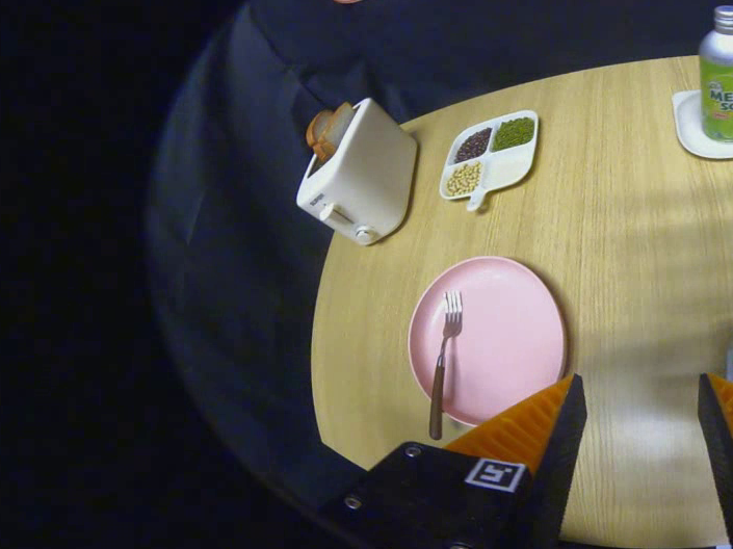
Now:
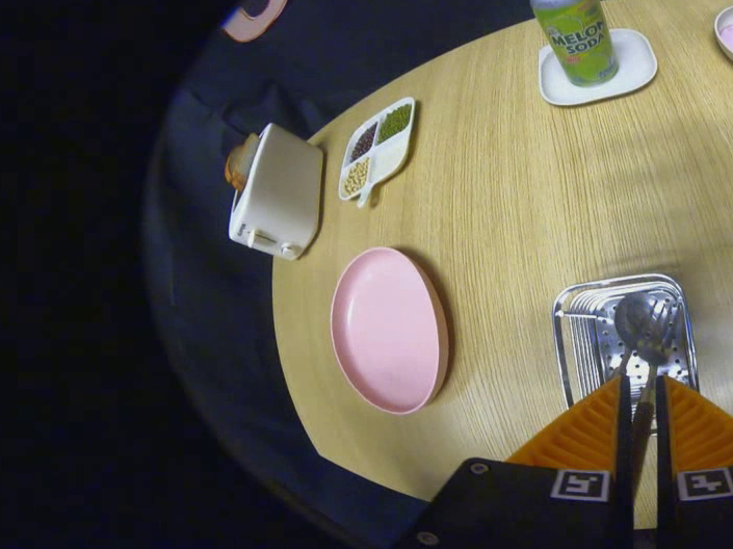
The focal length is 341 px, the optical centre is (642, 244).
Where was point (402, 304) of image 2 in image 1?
[519, 317]
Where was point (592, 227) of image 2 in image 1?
[727, 273]
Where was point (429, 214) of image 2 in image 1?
[554, 234]
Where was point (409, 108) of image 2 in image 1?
[530, 122]
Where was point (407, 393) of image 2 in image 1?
[486, 404]
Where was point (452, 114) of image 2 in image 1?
[580, 140]
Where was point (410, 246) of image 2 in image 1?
[528, 262]
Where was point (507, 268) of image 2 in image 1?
[640, 300]
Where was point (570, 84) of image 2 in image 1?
[706, 137]
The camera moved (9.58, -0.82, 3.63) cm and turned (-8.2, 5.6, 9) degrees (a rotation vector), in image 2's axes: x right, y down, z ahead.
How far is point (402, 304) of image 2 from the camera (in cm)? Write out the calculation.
Same point in image 1: (519, 317)
Lens distortion: too large to triangulate
Depth by eye: about 29.3 cm
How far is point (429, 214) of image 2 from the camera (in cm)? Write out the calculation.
Same point in image 1: (554, 234)
Lens distortion: too large to triangulate
Depth by eye: about 32.8 cm
